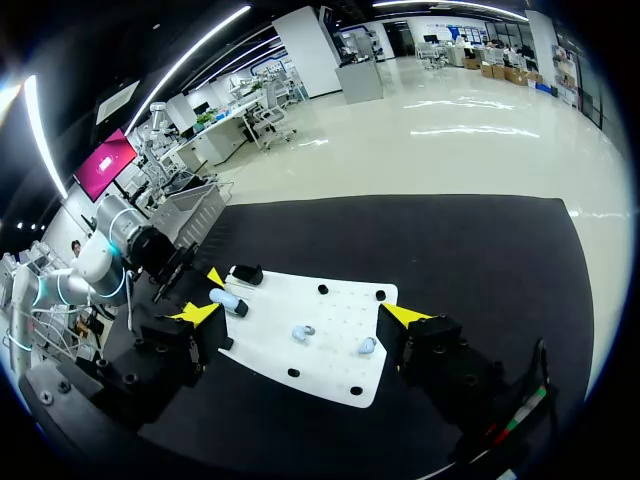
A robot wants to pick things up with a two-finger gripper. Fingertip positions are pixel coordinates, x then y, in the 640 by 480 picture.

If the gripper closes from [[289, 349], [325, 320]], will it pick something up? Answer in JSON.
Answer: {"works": true}

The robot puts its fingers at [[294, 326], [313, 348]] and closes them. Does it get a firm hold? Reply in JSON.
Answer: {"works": true}

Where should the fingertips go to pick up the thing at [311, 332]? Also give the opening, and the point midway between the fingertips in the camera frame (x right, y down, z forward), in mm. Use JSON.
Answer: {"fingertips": [[295, 347], [315, 319]], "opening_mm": 45, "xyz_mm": [-3, 129, 250]}

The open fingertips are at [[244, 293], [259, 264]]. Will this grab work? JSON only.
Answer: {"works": true}

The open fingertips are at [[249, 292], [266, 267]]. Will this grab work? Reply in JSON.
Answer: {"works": true}

